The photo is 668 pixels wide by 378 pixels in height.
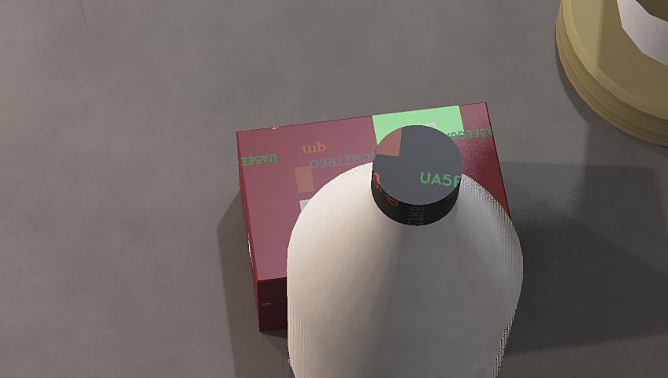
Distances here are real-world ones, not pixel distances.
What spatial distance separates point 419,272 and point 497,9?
400 mm

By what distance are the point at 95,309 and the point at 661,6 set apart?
1.048 ft

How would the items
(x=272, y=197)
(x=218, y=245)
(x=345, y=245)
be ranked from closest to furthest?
(x=345, y=245)
(x=272, y=197)
(x=218, y=245)

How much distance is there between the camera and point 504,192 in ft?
2.825

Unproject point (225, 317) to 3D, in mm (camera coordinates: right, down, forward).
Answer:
(-55, 65, 897)

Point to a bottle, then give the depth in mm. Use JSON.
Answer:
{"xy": [402, 269], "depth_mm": 610}

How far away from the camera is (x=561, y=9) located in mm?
955

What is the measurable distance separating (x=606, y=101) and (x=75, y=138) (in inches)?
11.14

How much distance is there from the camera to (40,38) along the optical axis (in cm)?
97.0

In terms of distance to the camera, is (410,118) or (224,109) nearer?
(410,118)

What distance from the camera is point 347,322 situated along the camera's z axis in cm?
63.1

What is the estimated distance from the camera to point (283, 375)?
883 millimetres

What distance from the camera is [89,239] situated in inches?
36.03

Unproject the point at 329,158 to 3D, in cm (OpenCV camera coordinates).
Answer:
(-0.2, -1.5, 86.8)

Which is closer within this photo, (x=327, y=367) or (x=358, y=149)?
(x=327, y=367)

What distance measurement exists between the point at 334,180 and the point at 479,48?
325 millimetres

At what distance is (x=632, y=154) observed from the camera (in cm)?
94.3

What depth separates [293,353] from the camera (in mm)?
700
